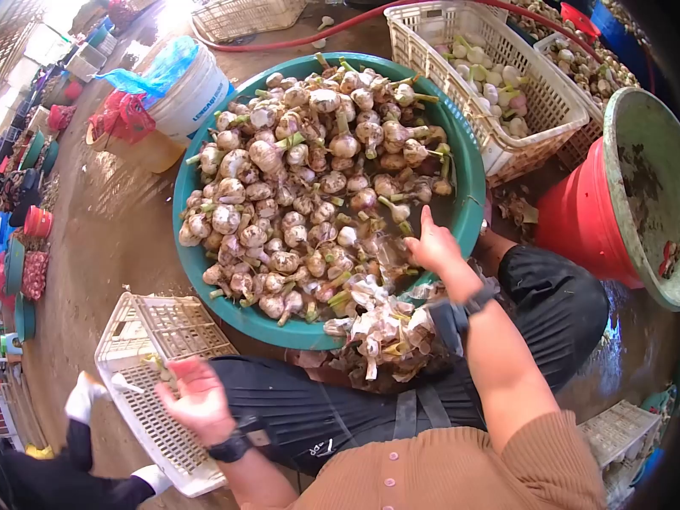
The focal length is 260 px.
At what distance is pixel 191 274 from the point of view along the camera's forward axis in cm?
54.3

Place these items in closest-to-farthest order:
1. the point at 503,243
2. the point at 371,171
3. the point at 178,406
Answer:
1. the point at 178,406
2. the point at 503,243
3. the point at 371,171

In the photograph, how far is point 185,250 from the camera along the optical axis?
1.838 ft

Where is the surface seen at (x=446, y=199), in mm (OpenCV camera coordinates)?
(236, -121, 533)

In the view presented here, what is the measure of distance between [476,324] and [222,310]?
486mm

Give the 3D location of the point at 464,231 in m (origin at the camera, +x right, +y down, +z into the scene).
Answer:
(0.241, -0.045, 0.460)

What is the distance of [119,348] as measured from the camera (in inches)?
23.07

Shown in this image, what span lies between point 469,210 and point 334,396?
1.408 ft

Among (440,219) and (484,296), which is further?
(440,219)

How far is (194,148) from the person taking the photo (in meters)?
0.597

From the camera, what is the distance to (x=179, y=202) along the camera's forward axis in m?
0.591

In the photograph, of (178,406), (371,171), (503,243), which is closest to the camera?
(178,406)

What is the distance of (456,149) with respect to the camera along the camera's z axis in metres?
0.515

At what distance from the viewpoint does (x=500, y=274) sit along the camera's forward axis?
47.4 centimetres

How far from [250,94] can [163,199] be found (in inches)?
24.70

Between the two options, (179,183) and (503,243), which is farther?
(179,183)

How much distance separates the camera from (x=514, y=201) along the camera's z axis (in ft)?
2.124

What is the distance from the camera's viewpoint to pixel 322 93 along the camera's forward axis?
1.491 ft

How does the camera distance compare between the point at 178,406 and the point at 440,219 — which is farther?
the point at 440,219

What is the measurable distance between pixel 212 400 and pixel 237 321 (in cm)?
23.5

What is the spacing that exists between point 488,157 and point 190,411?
28.84 inches

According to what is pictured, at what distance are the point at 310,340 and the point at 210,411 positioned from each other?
244mm

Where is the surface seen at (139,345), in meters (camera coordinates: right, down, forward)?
(-0.693, 0.320, 0.673)
